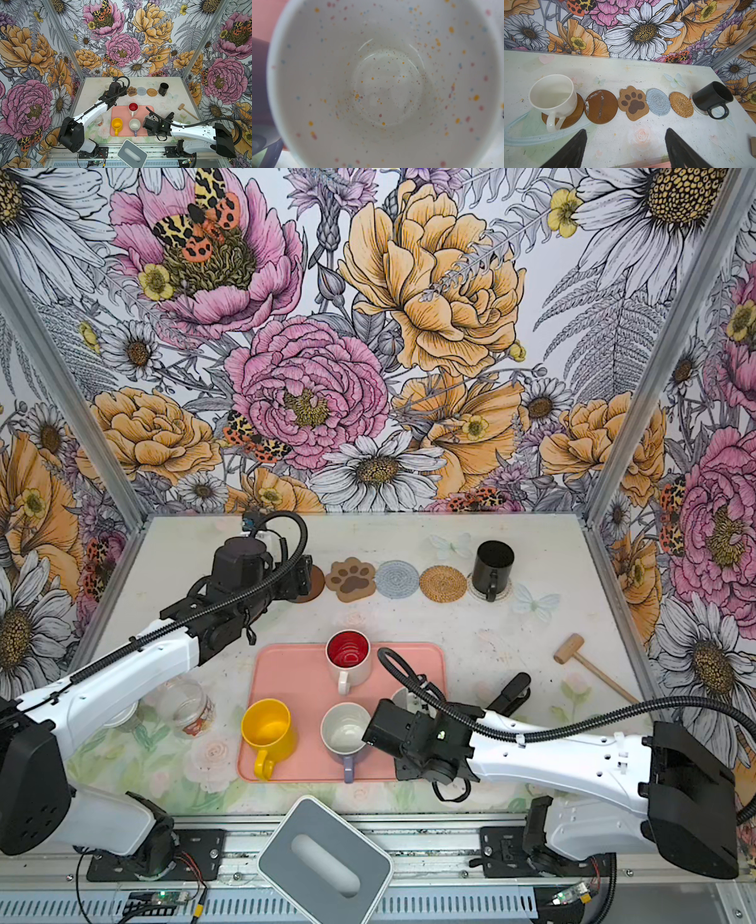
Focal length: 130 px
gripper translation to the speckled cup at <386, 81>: 0.001 metres left, 0.036 metres up, 0.062 metres forward.
